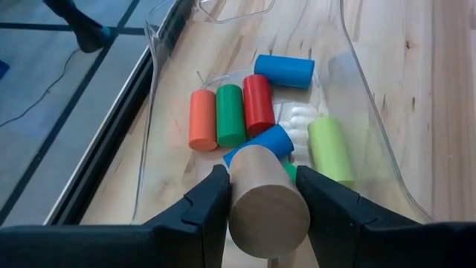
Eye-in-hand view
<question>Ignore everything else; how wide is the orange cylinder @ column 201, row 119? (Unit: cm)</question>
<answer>around 2.8 centimetres</answer>
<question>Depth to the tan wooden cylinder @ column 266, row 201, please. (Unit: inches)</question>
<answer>around 3.3 inches</answer>
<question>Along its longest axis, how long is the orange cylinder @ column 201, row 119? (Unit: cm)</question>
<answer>around 6.7 centimetres</answer>
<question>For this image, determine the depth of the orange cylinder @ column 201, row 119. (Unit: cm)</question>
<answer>around 24.8 centimetres</answer>
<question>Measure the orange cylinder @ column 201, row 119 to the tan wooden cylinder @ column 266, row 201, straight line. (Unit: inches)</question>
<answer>around 6.9 inches</answer>
